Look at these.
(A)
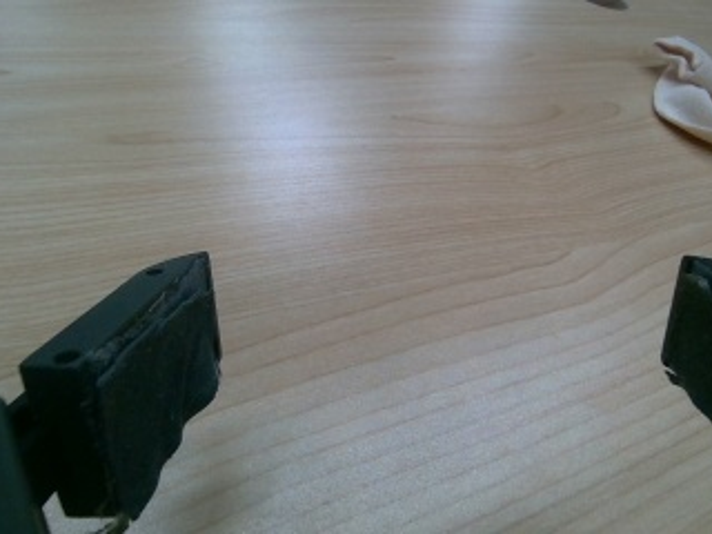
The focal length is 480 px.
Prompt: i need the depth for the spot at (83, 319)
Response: 7.0 cm or so.

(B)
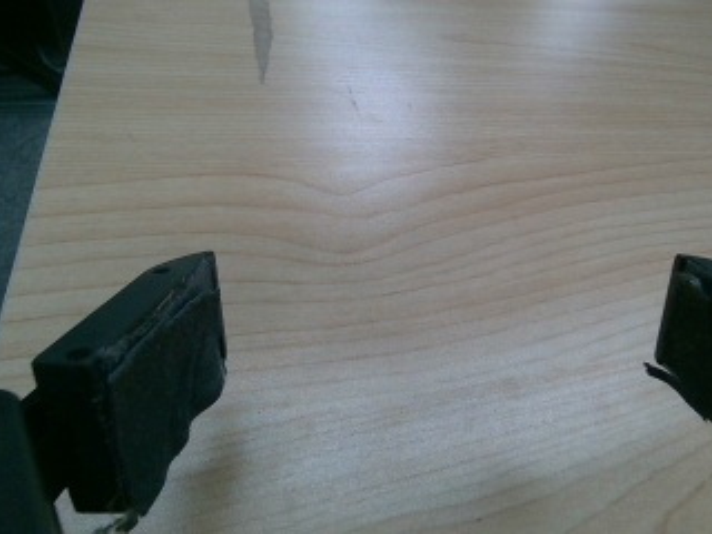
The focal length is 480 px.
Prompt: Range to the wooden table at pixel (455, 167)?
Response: Approximately 17.8 cm.

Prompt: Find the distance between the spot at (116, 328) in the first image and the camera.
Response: The depth is 6.7 cm.

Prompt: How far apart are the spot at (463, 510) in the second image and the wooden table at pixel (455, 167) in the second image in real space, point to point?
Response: Close to 11.7 cm.

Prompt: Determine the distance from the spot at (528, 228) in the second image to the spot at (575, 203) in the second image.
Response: Around 2.6 cm, point to point.

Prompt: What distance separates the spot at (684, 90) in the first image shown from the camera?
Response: I'd say 25.9 cm.

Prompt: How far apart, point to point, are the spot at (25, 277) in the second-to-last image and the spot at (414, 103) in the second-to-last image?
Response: They're about 17.3 cm apart.

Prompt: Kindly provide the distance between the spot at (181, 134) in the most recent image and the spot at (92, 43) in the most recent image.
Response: About 6.7 cm apart.

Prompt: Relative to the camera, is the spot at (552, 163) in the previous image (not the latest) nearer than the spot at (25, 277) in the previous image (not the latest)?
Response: no

